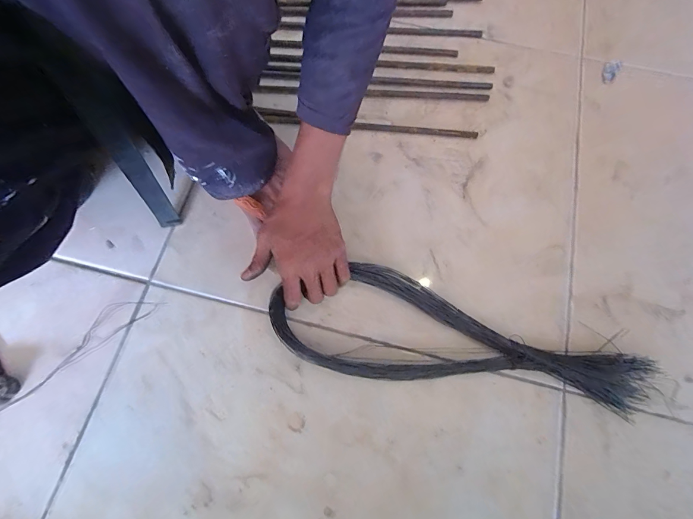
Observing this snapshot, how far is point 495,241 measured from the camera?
430 millimetres

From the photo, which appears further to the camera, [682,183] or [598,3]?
[598,3]

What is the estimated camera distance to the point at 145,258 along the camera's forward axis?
421 mm

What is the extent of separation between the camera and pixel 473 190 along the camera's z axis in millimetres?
452

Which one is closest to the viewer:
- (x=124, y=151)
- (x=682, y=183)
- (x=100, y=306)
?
(x=124, y=151)

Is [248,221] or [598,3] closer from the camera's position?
[248,221]

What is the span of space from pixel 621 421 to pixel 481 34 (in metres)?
0.561

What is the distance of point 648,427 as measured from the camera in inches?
13.96

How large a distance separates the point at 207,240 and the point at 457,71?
0.443m

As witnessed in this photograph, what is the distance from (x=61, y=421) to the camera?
355 millimetres

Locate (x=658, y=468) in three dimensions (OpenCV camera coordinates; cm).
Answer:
(32.1, 21.5, 34.7)

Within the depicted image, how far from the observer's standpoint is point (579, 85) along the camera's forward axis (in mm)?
515

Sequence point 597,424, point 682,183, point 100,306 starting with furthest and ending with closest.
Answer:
point 682,183 > point 100,306 > point 597,424

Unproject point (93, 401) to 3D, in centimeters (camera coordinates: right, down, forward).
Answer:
(-27.4, 15.4, 36.4)

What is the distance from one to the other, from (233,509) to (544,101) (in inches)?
25.98

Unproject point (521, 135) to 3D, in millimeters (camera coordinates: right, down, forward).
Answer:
(252, -179, 484)

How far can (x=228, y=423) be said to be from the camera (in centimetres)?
35.8

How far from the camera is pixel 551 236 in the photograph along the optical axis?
0.436 meters

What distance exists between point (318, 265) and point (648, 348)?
37.4cm

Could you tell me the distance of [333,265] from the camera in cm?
37.1

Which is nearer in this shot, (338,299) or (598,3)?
(338,299)

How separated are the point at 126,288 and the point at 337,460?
315 millimetres

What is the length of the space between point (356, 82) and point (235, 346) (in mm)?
306
